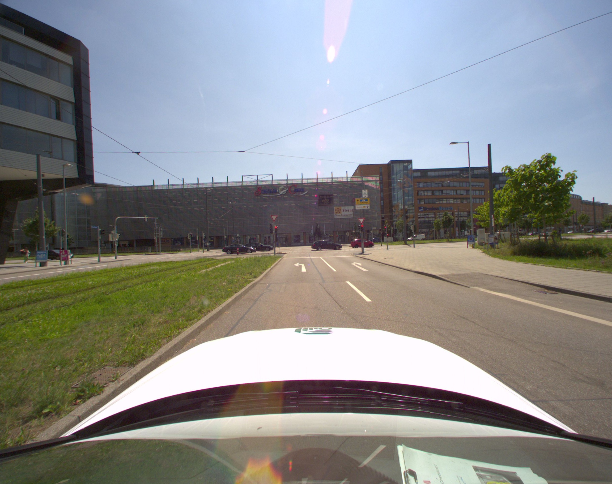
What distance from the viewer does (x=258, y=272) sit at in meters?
10.8

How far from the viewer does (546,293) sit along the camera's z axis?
20.6ft

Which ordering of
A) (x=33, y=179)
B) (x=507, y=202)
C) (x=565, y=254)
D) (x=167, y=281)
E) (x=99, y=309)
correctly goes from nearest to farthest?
(x=99, y=309) < (x=167, y=281) < (x=565, y=254) < (x=507, y=202) < (x=33, y=179)

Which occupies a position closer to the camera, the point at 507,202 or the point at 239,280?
the point at 239,280

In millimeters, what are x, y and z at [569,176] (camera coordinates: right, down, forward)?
(14951, -3649, 13210)

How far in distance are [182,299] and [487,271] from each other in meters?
11.2

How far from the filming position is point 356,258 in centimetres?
1965

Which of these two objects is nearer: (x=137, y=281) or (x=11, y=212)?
(x=137, y=281)

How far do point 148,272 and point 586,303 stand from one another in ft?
53.5

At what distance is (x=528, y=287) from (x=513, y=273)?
2.11 meters

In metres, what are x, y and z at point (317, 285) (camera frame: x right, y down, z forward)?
(0.25, 1.54, 7.96)

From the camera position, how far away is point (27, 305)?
5786mm

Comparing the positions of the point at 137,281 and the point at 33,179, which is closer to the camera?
the point at 137,281

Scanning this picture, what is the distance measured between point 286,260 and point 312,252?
488 inches

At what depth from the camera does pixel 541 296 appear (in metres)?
5.88

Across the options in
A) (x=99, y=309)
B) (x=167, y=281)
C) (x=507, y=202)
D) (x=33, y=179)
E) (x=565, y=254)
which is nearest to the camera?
(x=99, y=309)

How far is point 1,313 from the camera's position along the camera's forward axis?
5.14 meters

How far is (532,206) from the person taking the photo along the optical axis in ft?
43.6

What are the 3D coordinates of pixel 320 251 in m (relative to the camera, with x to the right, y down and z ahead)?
(1.47, 1.48, 31.58)

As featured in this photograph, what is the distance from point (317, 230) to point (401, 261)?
5771cm

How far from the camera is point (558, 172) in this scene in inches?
551

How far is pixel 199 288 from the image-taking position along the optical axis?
7.39 meters

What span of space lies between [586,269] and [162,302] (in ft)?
44.8
